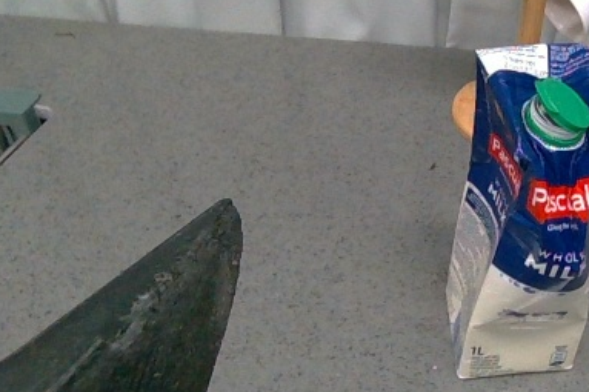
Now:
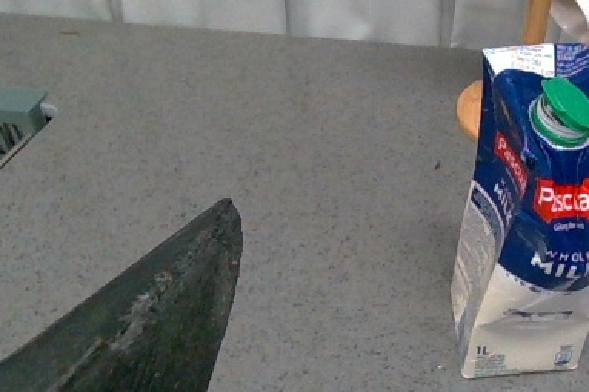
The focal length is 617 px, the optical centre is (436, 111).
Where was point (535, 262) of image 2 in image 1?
[529, 262]
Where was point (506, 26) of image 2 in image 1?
[502, 26]
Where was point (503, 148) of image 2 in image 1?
[497, 148]
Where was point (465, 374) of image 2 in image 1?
[460, 375]
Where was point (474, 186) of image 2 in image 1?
[468, 187]
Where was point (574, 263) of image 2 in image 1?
[568, 264]
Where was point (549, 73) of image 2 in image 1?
[543, 73]
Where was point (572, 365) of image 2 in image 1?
[568, 365]
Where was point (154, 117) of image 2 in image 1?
[149, 118]
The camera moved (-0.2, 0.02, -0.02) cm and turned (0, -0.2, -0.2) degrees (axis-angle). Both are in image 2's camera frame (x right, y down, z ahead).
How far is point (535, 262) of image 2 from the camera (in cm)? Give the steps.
Same point in image 1: (529, 262)
Lens distortion: small
Without the rotation = (529, 262) rotated by (0, 0.2, 0.2) degrees = (531, 262)
Shift in x = 531 − 535 = -4 px, too small to triangulate
Depth ≈ 30.1 cm
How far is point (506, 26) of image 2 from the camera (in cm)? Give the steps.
Same point in image 1: (502, 26)
Lens distortion: small
Without the rotation = (502, 26) rotated by (0, 0.2, 0.2) degrees = (504, 26)
Shift in x = 504 − 506 = -2 px, too small to triangulate
Depth ≈ 72.3 cm
